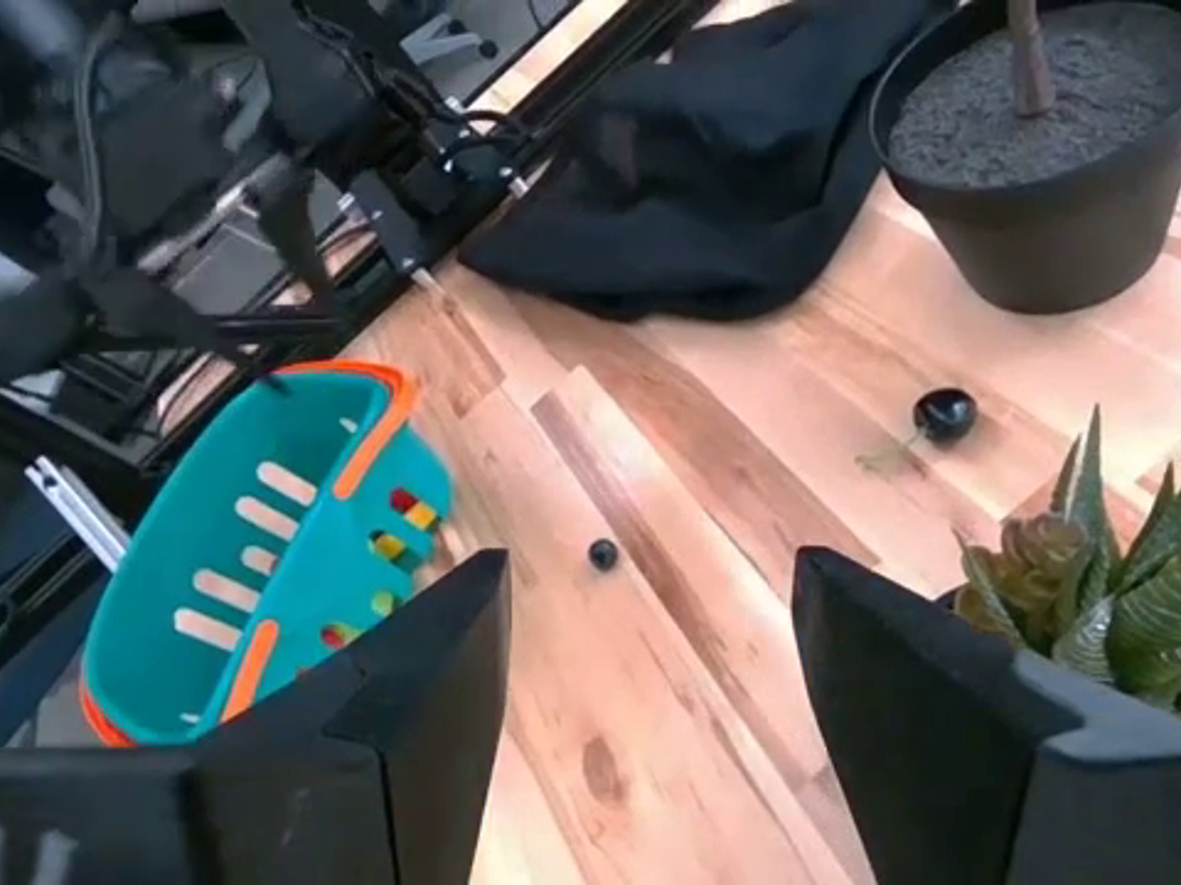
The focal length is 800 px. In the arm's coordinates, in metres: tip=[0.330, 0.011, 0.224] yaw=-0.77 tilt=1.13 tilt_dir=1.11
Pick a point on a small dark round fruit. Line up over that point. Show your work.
Small dark round fruit: at (946, 409)
Spot straight below the gripper: (998, 871)
Error right in the image ≈ 0.034 m, ignoring height (the point only appears left of the landing spot because of the viewpoint)
Error up in the image ≈ 0.169 m
Image right, in the arm's axes = (cos(yaw), sin(yaw)) = (cos(-0.77), sin(-0.77)) = (0.718, -0.696)
Image up, in the arm's axes = (-sin(yaw), cos(yaw)) = (0.696, 0.718)
Move = error right × image right + error up × image up = 0.034 × (0.718, -0.696) + 0.169 × (0.696, 0.718) = (0.142, 0.098) m
Target = tip + move = (0.330, 0.011) + (0.142, 0.098) = (0.472, 0.109) m
Length of the move = √(0.142² + 0.098²) = 0.173 m
Lined up before moving (within 0.02 m)? 0.173 ≥ 0.02, so no
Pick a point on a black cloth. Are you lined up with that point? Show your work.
Black cloth: at (682, 220)
Spot straight below the gripper: (998, 871)
Error right in the image ≈ -0.067 m
Error up in the image ≈ 0.356 m
Image right, in the arm's axes = (cos(yaw), sin(yaw)) = (cos(-0.77), sin(-0.77)) = (0.718, -0.696)
Image up, in the arm's axes = (-sin(yaw), cos(yaw)) = (0.696, 0.718)
Move = error right × image right + error up × image up = -0.067 × (0.718, -0.696) + 0.356 × (0.696, 0.718) = (0.200, 0.302) m
Target = tip + move = (0.330, 0.011) + (0.200, 0.302) = (0.530, 0.313) m
Length of the move = √(0.200² + 0.302²) = 0.362 m
Lined up (within 0.02 m)? 0.362 ≥ 0.02, so no
